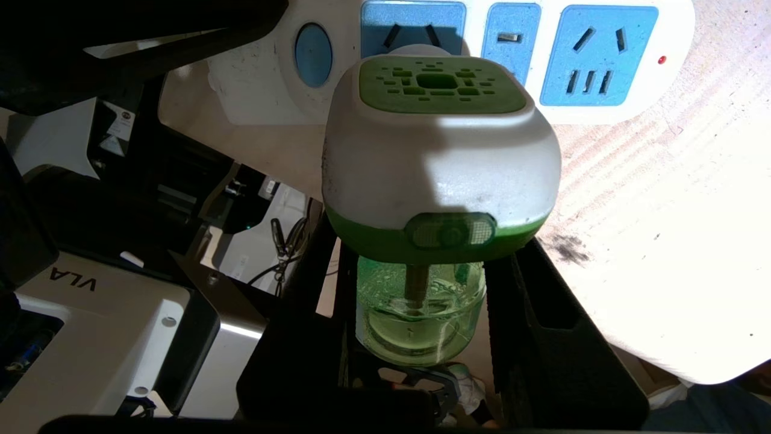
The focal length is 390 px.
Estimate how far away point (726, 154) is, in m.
0.206
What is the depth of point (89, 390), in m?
0.245
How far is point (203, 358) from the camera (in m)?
0.362
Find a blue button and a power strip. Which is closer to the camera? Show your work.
Blue button: pixel (313, 55), depth ≈ 16.3 cm
Power strip: pixel (602, 114), depth ≈ 18.8 cm
Comparison: 16.3 < 18.8
Answer: blue button
